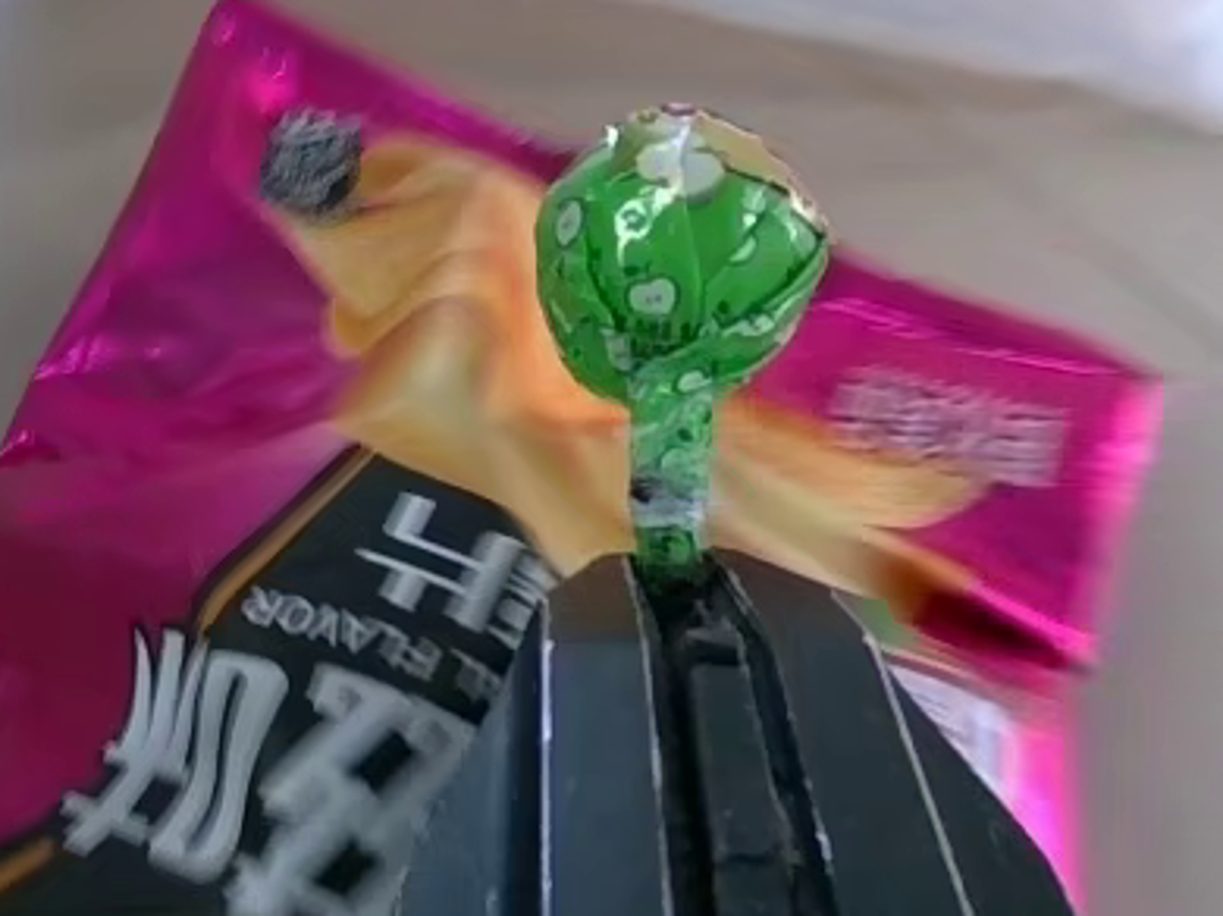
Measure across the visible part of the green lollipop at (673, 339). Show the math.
Real span ~ 1.8 cm
Opposite edges: (538, 282), (755, 374)
Span in pixels = sqrt((755 - 538)**2 + (374 - 282)**2) = 236 px
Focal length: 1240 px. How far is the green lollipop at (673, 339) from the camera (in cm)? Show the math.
Distance from the camera = focal length * real span / span in pixels = 1240 * 1.8 / 236 = 9.5 cm
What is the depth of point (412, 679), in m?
0.10
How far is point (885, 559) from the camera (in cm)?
12.5
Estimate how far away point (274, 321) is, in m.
0.13
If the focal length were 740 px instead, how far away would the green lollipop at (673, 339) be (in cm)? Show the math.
Distance from the camera = focal length * real span / span in pixels = 740 * 1.8 / 236 = 5.6 cm
